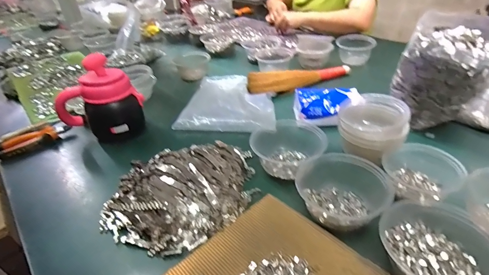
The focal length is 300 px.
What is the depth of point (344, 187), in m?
0.443
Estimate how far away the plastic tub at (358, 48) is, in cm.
95.4
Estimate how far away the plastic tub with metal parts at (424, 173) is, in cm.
49.4
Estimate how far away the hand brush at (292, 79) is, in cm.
82.8
